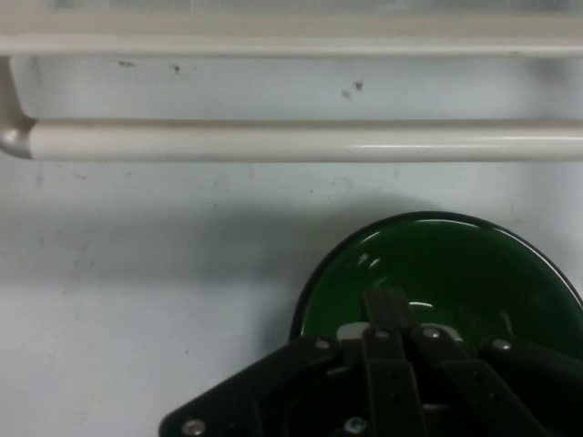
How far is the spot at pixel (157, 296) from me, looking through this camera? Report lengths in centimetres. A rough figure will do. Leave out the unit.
35
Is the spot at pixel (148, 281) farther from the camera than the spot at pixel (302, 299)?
Yes.
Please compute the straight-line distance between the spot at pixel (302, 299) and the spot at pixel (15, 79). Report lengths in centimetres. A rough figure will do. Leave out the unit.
28
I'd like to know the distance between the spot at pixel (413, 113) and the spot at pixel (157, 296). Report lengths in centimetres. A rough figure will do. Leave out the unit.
22
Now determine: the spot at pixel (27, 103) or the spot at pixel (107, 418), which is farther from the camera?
spot at pixel (27, 103)
